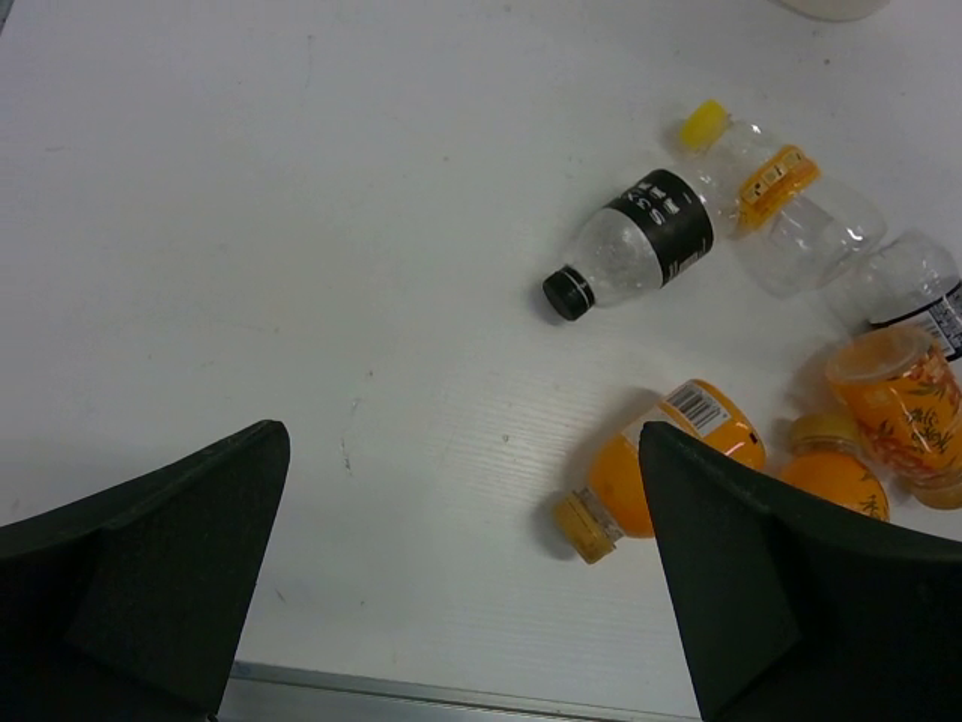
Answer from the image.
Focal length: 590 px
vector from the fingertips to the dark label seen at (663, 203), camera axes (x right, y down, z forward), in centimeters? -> [11.1, -11.4, 19.6]
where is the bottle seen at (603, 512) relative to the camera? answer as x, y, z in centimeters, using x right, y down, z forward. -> [6.5, 7.8, 32.1]
